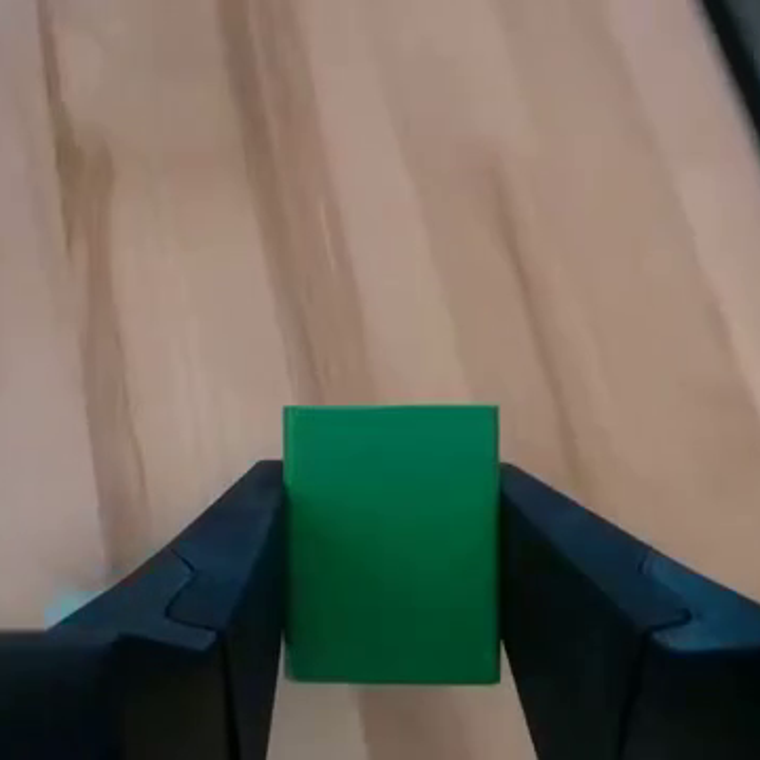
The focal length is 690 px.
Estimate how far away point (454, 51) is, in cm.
21.2
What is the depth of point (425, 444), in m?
0.092
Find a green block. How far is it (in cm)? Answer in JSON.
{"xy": [389, 543], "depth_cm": 9.1}
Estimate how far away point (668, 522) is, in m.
0.182
